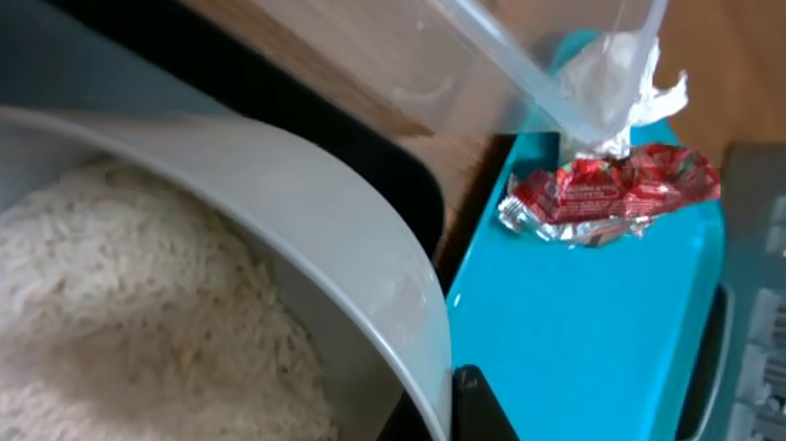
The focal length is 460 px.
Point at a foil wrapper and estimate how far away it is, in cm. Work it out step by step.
Pixel: (591, 202)
Endpoints: (506, 225), (714, 167)
Apparent size = √((714 - 506)² + (225 - 167)²) = 216 px
Physical size ≈ 12.0 cm
Depth = focal length · physical size / apparent size = 460 · 12.0 / 216 = 25.6 cm
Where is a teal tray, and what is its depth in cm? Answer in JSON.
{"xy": [578, 320], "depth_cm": 33.0}
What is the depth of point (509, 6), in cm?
27.8
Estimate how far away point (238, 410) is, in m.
0.116
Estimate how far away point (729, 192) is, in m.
0.476
